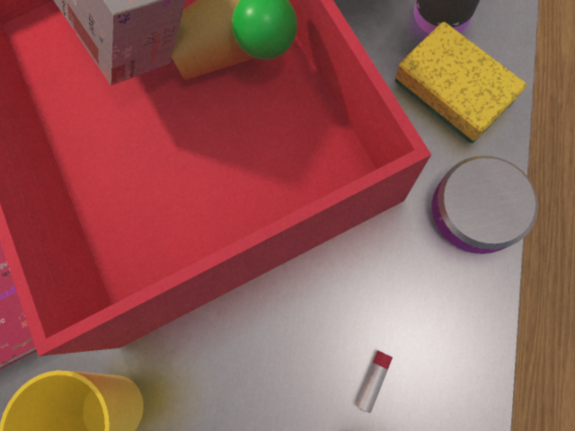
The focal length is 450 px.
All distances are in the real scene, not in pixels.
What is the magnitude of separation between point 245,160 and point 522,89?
0.270m

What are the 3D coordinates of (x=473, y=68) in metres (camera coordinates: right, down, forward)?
(0.175, -0.139, 0.421)

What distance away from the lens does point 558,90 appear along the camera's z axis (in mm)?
1181

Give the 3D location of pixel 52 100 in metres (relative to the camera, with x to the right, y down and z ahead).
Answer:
(-0.252, -0.124, 0.487)

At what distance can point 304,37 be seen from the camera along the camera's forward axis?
0.452 metres

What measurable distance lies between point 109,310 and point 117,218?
0.527 ft

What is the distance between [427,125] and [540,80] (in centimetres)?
96.3

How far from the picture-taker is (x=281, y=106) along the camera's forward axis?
460 mm

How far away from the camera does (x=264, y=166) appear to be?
17.57 inches

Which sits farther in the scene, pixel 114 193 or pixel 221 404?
pixel 114 193

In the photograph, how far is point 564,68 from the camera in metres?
1.194

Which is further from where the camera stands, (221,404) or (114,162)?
(114,162)

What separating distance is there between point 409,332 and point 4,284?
37.6 cm

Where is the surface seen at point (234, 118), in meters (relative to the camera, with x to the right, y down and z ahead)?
(-0.055, -0.100, 0.462)

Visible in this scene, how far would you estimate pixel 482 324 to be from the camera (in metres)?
0.394

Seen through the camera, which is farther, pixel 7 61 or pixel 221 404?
pixel 7 61

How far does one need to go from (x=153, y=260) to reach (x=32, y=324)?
0.136m

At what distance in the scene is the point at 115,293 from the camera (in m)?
0.429

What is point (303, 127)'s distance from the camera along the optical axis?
452mm

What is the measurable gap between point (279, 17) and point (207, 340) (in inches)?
11.36

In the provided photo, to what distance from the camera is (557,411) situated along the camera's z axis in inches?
39.31
